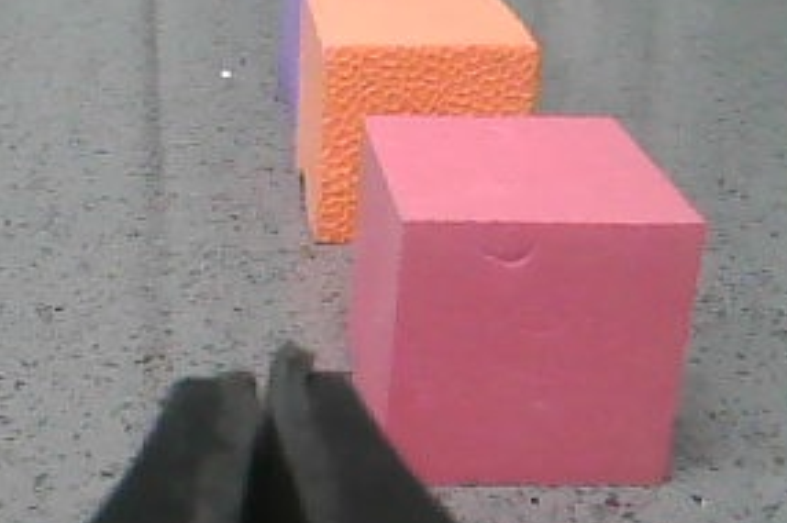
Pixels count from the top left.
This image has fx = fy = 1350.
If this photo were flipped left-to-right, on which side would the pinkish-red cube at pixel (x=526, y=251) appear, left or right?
left
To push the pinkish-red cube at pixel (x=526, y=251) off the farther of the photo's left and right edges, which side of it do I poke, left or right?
right
